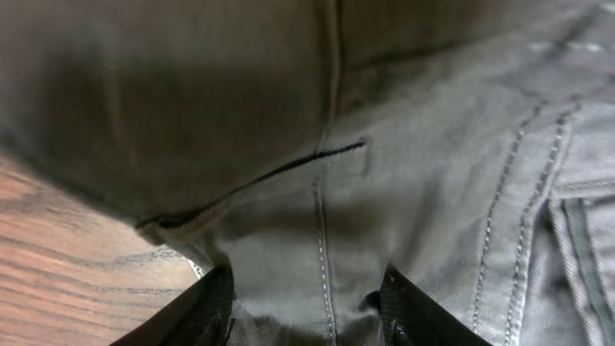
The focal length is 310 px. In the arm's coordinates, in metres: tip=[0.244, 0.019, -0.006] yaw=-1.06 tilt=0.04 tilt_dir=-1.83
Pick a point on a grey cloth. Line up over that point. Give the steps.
Grey cloth: pixel (430, 104)
Going straight down, the gripper lands at: (305, 270)
Error right in the picture ≈ 0.029 m
Error up in the picture ≈ 0.055 m
Picture right, in the arm's axes = (cos(yaw), sin(yaw)) = (cos(-1.06), sin(-1.06)) = (0.489, -0.872)
Picture up, in the arm's axes = (-sin(yaw), cos(yaw)) = (0.872, 0.489)
Move = error right × picture right + error up × picture up = 0.029 × (0.489, -0.872) + 0.055 × (0.872, 0.489) = (0.062, 0.002) m
Goal = tip + move = (0.244, 0.019) + (0.062, 0.002) = (0.306, 0.021) m
Length of the move = √(0.062² + 0.002²) = 0.062 m
Lined up before moving (within 0.02 m)? 0.062 ≥ 0.02, so no
